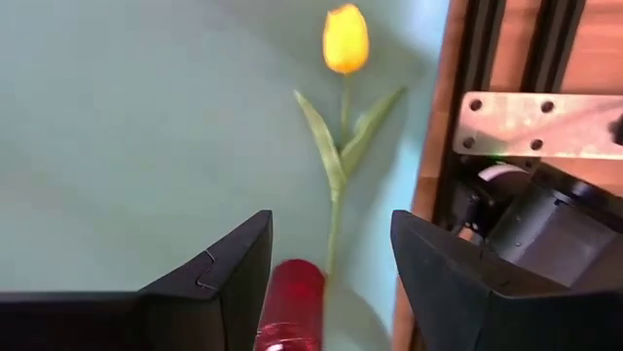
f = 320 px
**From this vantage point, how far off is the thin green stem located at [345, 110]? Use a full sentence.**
The range from the camera to the thin green stem located at [345, 110] is 27.8 centimeters.

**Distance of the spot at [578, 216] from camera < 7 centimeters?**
No.

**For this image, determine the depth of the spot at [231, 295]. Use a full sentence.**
Along the camera's viewing axis, the spot at [231, 295] is 6.1 centimeters out.

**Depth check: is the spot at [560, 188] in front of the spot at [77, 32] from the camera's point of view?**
Yes.

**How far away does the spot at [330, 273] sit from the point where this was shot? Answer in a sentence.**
The camera's distance to the spot at [330, 273] comes out to 34.0 centimeters.

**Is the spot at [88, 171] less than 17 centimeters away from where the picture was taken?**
No.

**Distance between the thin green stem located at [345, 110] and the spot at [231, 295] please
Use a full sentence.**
The distance from the thin green stem located at [345, 110] to the spot at [231, 295] is 23.5 centimeters.

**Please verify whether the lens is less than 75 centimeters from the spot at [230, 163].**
Yes.

